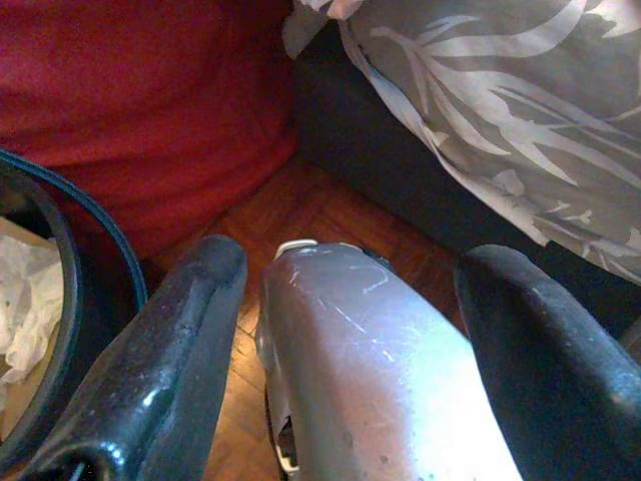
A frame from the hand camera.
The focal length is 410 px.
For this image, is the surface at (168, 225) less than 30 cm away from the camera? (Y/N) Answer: N
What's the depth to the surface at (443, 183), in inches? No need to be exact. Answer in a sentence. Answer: The depth of the surface at (443, 183) is 17 in.
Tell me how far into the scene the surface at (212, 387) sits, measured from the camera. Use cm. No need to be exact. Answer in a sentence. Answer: The estimated depth of the surface at (212, 387) from the camera is 7 cm.
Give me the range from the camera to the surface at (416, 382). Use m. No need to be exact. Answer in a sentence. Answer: In this image, the depth of the surface at (416, 382) is roughly 0.12 m.
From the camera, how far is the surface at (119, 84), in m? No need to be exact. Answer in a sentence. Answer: The estimated depth of the surface at (119, 84) from the camera is 0.36 m.
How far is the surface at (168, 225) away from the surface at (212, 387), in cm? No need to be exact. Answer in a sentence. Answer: Measured in 3D, the distance from the surface at (168, 225) to the surface at (212, 387) is 50 cm.
